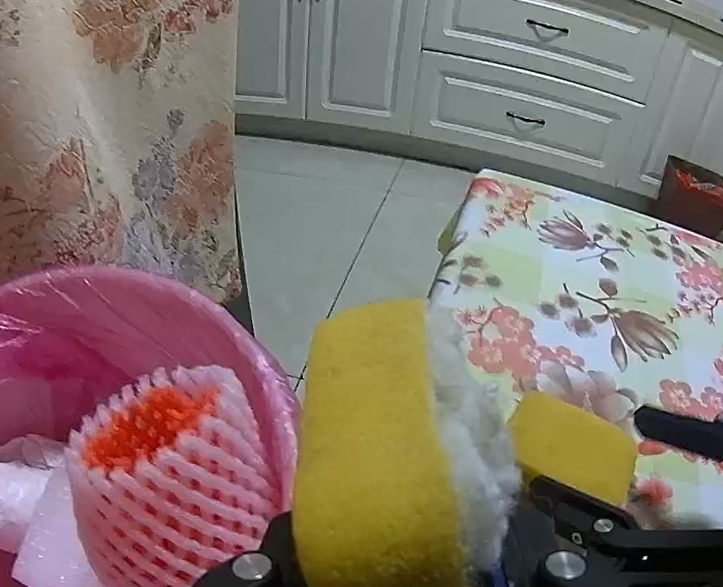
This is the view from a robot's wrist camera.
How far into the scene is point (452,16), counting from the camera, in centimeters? Roughly 138.0 centimeters.
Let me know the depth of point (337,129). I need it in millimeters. About 1763 millimeters from the camera.
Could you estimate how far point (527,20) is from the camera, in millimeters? Depth: 1318 millimeters.
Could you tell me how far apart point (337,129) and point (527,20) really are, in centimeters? I get 76.4 centimeters.
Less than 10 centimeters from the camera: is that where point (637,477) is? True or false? false
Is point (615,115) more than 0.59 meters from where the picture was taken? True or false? true
